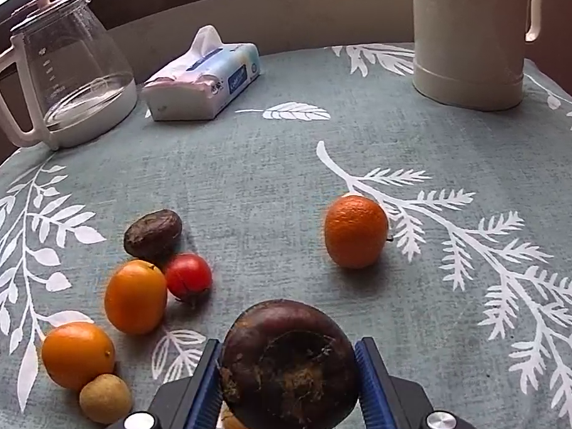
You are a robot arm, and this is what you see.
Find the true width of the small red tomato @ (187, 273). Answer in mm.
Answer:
26 millimetres wide.
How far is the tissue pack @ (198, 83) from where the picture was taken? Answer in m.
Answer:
Somewhere near 0.369 metres.
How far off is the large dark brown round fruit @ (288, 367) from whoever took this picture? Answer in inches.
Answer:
About 4.0 inches.
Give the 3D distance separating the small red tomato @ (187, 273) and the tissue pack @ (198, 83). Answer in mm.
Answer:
The distance is about 248 millimetres.
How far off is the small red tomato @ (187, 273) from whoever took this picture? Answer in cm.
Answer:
Somewhere near 21.1 centimetres.
